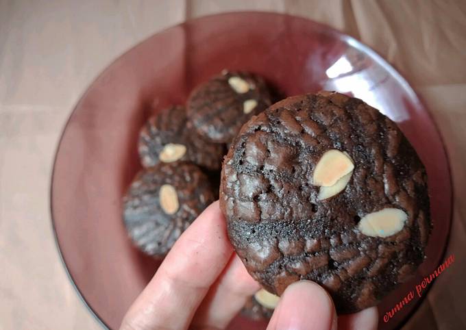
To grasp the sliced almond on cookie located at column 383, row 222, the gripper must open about 8 mm.
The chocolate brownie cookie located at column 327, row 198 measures 67 mm across.
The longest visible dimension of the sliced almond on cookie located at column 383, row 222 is 15 mm.
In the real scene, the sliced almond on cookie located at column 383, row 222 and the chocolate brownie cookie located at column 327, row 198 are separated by 19 mm, point to point.
